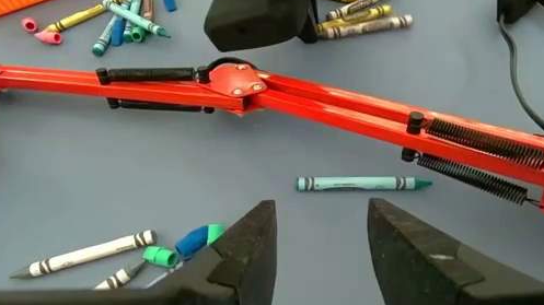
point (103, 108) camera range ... 0.302m
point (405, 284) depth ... 0.076m
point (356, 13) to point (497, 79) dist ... 0.136m
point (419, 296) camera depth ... 0.069m
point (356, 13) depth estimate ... 0.334m
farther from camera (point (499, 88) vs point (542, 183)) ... point (499, 88)
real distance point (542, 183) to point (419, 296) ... 0.141m
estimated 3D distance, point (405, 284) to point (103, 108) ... 0.290m
